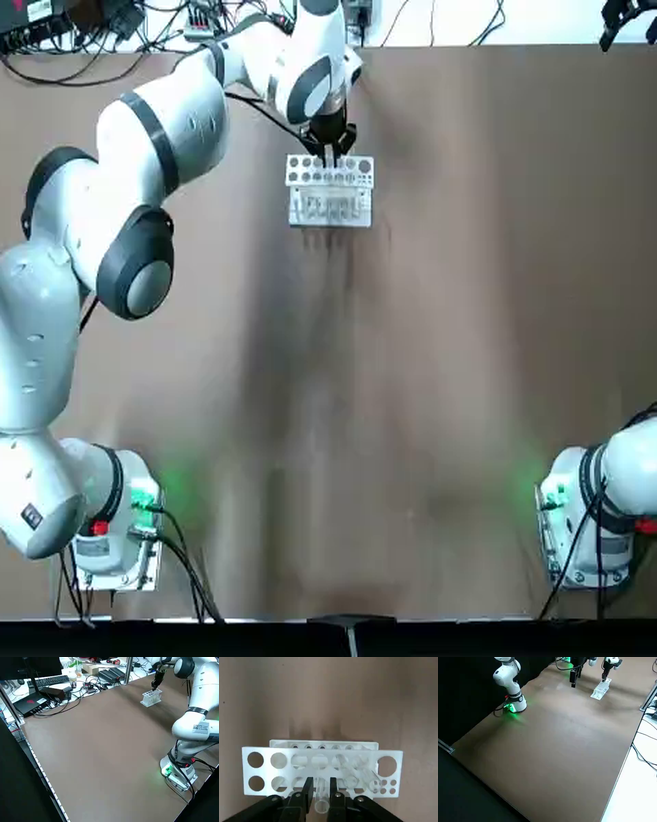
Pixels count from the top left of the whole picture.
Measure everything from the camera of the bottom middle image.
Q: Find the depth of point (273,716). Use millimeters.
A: 269 mm.
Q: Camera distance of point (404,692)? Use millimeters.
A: 266 mm.
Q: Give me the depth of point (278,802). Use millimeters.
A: 104 mm.
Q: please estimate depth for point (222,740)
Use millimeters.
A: 274 mm.
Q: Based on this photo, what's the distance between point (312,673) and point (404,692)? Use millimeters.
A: 190 mm.
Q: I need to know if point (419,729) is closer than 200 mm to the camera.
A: Nope.
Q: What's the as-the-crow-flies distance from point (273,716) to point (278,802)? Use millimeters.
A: 206 mm.
